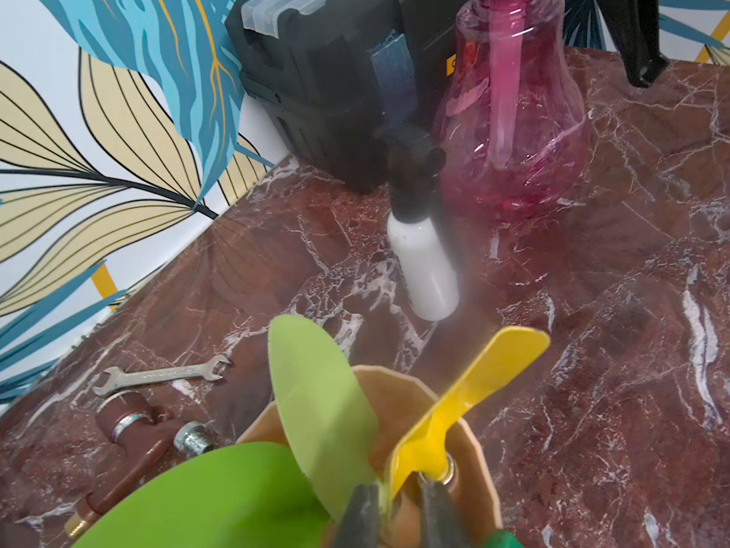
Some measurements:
the yellow scoop located at (517, 344) offset left or right of the fingertips ... Right 36 millimeters.
the leaf-shaped trowel located at (325, 410) offset left or right of the fingertips ... Left 32 millimeters.
TCP advance needed to reach the leaf-shaped trowel located at (325, 410) ... 64 millimeters.
